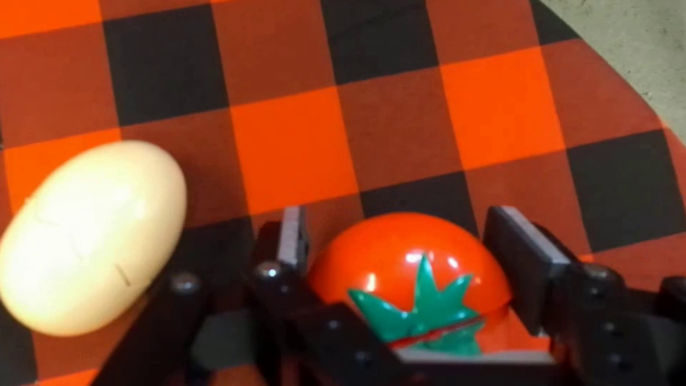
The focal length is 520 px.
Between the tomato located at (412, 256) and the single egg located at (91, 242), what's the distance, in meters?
Around 0.091 meters.

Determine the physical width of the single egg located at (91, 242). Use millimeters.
Around 45 millimeters.

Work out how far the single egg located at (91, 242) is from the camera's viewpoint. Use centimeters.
Around 15.0 centimeters.

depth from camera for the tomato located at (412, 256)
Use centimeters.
Around 14.1 centimeters.

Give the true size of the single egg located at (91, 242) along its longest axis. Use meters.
Around 0.065 meters.

